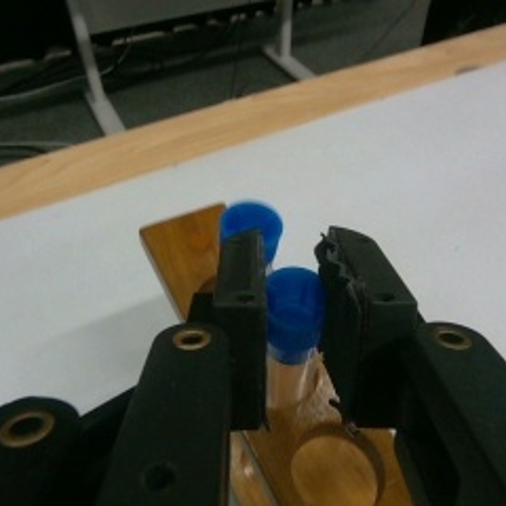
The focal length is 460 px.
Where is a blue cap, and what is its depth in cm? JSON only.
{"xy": [296, 296], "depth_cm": 9.1}
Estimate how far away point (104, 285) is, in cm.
26.5
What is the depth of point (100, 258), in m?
0.280
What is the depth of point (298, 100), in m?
0.450
